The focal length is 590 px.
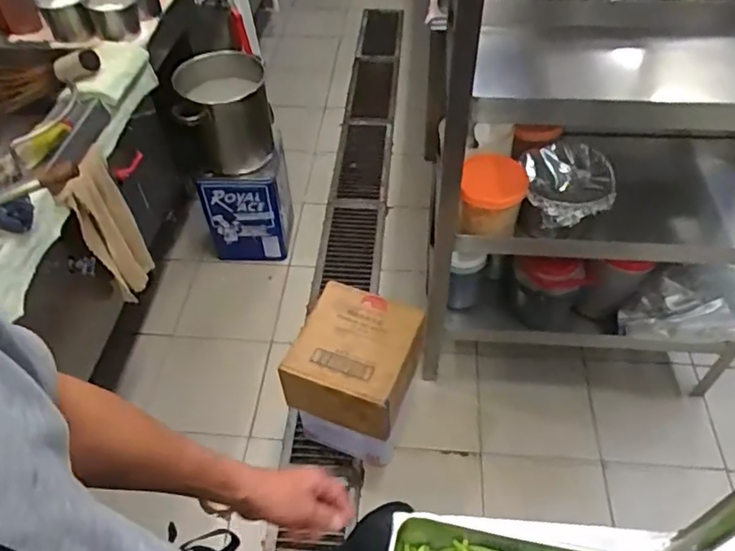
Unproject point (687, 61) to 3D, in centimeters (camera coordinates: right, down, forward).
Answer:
(65.5, -43.8, 120.5)

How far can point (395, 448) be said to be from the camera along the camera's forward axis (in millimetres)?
1515

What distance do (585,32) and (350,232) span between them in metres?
0.962

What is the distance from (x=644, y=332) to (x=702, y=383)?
0.342 m

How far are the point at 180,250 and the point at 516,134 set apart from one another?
4.039 feet

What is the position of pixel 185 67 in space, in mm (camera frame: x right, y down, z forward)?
(-502, -576, 1628)

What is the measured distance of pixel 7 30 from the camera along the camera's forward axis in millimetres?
1294

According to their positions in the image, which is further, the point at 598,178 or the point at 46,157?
the point at 598,178

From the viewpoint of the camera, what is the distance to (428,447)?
1535mm

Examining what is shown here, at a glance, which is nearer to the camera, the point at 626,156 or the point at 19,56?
the point at 19,56

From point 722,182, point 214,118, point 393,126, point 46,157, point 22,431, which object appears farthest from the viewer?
point 393,126

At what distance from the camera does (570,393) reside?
1.588 meters

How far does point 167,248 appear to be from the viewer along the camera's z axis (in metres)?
1.812

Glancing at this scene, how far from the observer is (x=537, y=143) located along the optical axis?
1273 mm

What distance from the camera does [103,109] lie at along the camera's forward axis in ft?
3.824

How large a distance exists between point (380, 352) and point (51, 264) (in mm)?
675

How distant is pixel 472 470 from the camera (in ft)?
4.918

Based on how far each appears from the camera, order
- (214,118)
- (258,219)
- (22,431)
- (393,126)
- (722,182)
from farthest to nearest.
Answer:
(393,126) → (258,219) → (214,118) → (722,182) → (22,431)

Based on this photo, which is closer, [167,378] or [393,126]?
[167,378]

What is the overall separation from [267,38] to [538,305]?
189.5 cm

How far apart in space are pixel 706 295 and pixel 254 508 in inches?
47.75

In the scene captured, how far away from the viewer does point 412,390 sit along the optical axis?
163.5cm

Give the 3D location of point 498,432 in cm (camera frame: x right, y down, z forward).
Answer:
(34.6, 41.4, 155.1)
